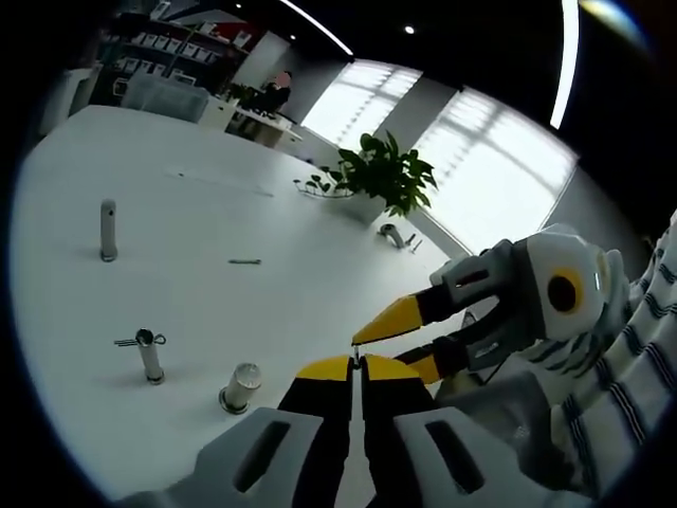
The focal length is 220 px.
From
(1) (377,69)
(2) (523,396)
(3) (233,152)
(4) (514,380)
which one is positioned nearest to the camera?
(2) (523,396)

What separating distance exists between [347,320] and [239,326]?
0.563ft

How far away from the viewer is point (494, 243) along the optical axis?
2016 mm

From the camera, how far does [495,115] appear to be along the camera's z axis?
6.067 feet

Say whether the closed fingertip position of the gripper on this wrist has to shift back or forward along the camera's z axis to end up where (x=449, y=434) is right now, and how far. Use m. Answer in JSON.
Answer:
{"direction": "back", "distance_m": 0.071}

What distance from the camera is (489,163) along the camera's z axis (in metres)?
1.98

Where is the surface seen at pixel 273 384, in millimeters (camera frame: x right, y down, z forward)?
(-77, 121, 182)

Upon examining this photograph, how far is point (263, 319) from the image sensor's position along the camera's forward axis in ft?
0.79

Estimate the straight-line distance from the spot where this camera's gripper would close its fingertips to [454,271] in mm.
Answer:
82

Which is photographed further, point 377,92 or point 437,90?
point 377,92

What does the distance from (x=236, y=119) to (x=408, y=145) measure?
3.23 meters

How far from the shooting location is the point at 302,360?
0.23m

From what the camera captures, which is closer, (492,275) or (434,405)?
(434,405)

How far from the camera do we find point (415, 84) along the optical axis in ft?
7.67

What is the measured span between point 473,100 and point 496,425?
10.198ft

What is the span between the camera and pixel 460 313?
29.43 inches

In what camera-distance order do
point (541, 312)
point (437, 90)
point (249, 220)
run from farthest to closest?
point (437, 90) > point (249, 220) > point (541, 312)

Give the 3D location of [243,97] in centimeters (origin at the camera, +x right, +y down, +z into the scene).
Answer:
(-152.5, -223.8, 224.8)

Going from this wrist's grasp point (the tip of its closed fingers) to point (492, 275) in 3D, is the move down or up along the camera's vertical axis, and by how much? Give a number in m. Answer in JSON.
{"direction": "up", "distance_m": 0.047}

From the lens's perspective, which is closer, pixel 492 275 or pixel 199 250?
pixel 492 275

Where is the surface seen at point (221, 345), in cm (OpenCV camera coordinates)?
(-12.8, 8.4, 17.9)

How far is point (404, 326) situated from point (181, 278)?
0.777ft

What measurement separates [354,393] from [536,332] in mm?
201

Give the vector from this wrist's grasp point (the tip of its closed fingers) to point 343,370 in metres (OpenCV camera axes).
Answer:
(-0.008, -0.010, -0.026)

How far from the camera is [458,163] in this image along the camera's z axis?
7.136 ft

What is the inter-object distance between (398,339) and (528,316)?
0.28 m

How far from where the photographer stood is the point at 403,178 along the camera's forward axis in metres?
0.79
